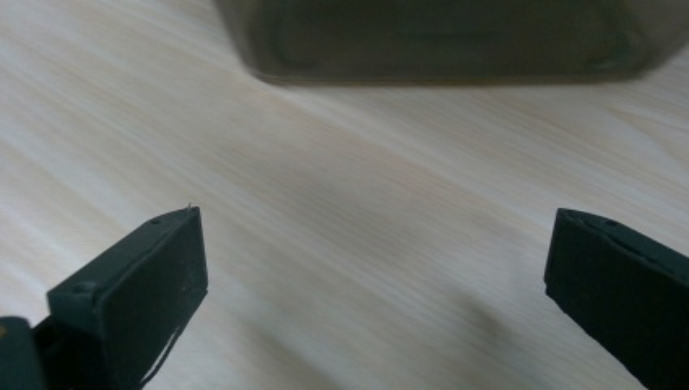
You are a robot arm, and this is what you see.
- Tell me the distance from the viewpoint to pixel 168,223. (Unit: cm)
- 7.4 centimeters.
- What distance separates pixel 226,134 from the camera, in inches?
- 5.9 inches.
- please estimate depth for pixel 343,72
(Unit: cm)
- 15.9 centimeters.
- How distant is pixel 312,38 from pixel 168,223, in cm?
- 10.2 centimeters.
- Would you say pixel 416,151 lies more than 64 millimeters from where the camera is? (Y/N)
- Y.
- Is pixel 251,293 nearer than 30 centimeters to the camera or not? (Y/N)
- Y.
